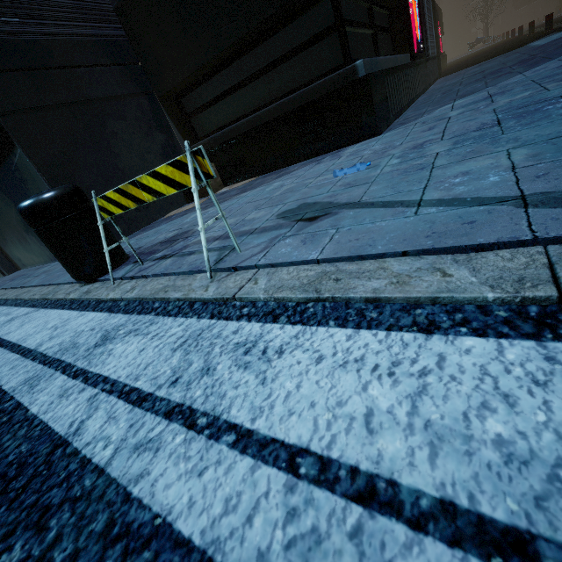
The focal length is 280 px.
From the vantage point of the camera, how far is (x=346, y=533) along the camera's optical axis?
52 cm

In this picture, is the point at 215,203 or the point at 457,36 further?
the point at 457,36

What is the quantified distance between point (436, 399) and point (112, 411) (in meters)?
1.12

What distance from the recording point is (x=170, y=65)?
5.17 metres

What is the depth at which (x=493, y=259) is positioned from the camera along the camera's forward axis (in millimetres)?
984

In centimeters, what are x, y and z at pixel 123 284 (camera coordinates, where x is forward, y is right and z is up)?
(251, -141, -4)

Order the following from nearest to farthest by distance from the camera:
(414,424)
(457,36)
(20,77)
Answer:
(414,424), (20,77), (457,36)

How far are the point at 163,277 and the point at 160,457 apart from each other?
1650mm

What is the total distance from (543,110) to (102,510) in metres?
3.48

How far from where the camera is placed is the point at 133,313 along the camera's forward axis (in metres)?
1.97

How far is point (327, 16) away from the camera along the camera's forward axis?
162 inches

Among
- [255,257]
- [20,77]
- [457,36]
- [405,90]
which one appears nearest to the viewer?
[255,257]

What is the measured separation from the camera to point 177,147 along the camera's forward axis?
6.06 m

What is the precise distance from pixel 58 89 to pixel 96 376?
5229mm

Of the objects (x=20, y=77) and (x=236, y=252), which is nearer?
(x=236, y=252)

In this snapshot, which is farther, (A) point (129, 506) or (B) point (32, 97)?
(B) point (32, 97)

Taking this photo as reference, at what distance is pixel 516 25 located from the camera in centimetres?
6075

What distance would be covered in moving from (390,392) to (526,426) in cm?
27

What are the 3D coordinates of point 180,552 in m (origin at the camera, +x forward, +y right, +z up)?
(0.59, -0.21, -0.57)

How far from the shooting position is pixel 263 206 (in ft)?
9.75

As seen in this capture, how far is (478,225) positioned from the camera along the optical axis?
3.76 ft

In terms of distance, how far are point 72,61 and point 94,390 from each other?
5770 mm

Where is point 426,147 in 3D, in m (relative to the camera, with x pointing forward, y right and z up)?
(2.54, 1.31, 1.20)
